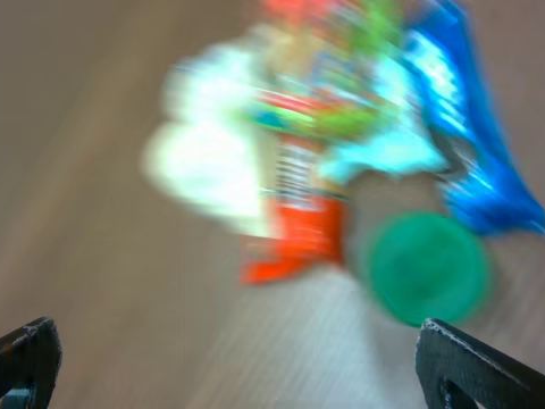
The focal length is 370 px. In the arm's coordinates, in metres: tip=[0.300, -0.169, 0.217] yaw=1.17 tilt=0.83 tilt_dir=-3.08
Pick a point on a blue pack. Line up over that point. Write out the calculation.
Blue pack: pixel (491, 200)
Where the gripper would land: (362, 323)
Offset right in the image ≈ 0.094 m
Offset up in the image ≈ 0.079 m
Image right, in the arm's axes = (cos(yaw), sin(yaw)) = (cos(1.17), sin(1.17)) = (0.390, 0.921)
Image up, in the arm's axes = (-sin(yaw), cos(yaw)) = (-0.921, 0.390)
Move = offset right × image right + offset up × image up = 0.094 × (0.390, 0.921) + 0.079 × (-0.921, 0.390) = (-0.036, 0.117) m
Target = tip + move = (0.300, -0.169) + (-0.036, 0.117) = (0.264, -0.052) m
Distance to move = √((-0.036)² + 0.117²) = 0.122 m
Already lined up (within 0.02 m)? 0.122 ≥ 0.02, so no
